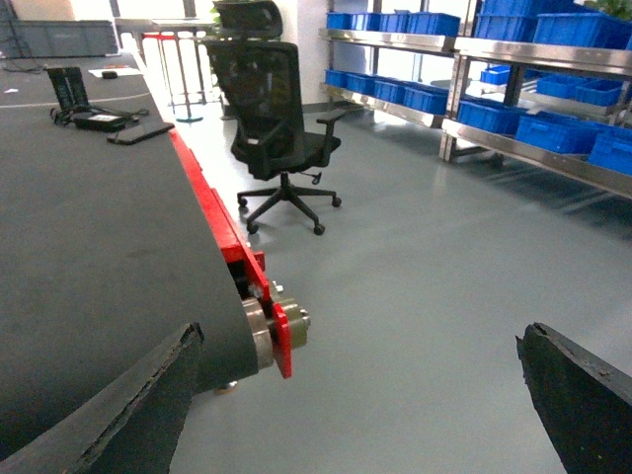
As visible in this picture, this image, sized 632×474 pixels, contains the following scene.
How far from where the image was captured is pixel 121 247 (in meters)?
0.560

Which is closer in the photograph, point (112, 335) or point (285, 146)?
point (112, 335)

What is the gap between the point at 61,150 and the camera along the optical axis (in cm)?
92.9

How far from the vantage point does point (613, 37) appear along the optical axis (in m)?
2.031

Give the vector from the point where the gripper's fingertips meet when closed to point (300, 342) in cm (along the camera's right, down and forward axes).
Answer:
(-3.5, 9.2, 37.1)

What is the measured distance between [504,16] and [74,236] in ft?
8.844

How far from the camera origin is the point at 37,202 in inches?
27.06

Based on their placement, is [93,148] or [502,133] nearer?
[93,148]

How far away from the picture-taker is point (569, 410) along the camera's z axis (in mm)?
82

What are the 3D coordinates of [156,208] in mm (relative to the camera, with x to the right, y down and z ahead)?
(-281, -62, 672)

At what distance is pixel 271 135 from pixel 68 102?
87.5cm

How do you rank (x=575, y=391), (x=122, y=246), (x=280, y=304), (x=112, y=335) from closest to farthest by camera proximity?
(x=575, y=391), (x=112, y=335), (x=280, y=304), (x=122, y=246)

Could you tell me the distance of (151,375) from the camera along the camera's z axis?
78 mm

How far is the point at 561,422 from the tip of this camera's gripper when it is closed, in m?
0.048

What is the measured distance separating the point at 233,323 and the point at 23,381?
0.196 m

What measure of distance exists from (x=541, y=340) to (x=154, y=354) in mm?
87

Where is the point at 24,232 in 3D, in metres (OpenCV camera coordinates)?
(-0.448, -0.019, 0.595)

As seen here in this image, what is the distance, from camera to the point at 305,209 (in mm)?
2230

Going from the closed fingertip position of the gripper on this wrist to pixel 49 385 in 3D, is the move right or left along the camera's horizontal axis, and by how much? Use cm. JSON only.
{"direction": "left", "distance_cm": 26.1}

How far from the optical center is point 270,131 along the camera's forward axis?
1916mm

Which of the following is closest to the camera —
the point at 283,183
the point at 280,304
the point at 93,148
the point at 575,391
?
the point at 575,391

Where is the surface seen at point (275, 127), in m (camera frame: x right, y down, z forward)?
(-0.227, -0.566, 1.909)

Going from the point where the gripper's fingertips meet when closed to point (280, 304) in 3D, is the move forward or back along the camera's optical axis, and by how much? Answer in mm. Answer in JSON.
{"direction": "forward", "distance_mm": 380}

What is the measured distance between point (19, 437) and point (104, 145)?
2.570 feet

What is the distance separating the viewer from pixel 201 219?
2.094ft

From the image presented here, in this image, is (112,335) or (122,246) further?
(122,246)

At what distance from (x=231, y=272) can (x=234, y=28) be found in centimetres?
151.4
